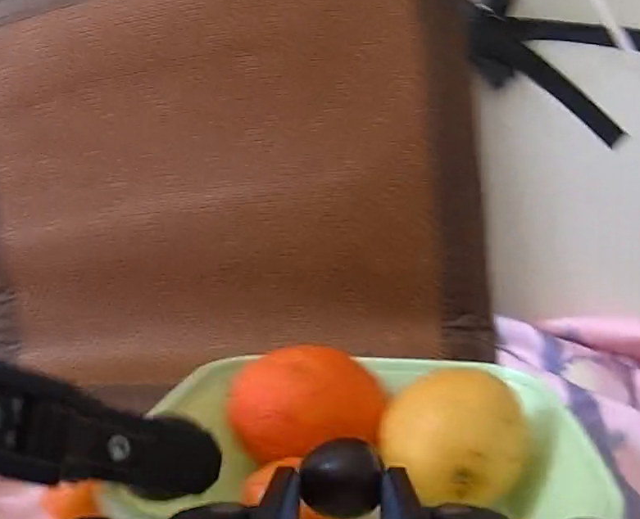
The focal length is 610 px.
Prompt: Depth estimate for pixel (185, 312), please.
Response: 417mm

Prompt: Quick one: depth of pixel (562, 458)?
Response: 222mm

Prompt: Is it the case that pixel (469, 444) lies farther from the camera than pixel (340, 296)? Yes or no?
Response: No

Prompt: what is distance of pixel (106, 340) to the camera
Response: 424mm

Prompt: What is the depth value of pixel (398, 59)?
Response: 382mm

